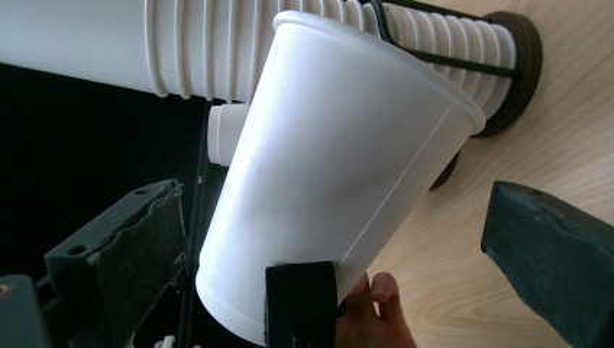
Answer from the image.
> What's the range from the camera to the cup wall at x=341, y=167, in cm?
About 9.5 cm
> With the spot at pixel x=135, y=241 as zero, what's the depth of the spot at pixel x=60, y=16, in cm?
About 11.8 cm
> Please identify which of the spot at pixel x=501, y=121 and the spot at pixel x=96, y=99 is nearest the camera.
The spot at pixel x=501, y=121
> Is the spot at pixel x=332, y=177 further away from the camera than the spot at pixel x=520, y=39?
No
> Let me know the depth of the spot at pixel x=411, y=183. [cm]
About 10.1 cm
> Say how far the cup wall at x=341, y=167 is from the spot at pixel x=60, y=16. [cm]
About 20.2 cm
